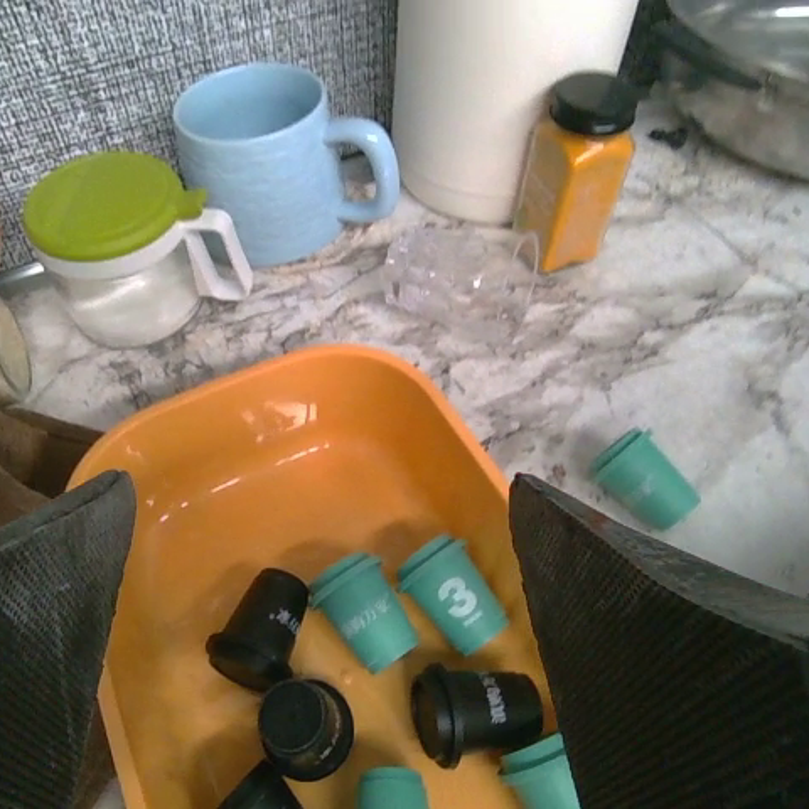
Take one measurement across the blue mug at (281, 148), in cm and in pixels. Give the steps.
True size ≈ 12.1 cm
Edges: (240, 66), (329, 242)
Size in pixels = √((329 − 240)² + (242 − 66)²) = 197 px
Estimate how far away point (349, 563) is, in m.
0.27
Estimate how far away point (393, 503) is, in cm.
31.7
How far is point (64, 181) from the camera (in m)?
0.35
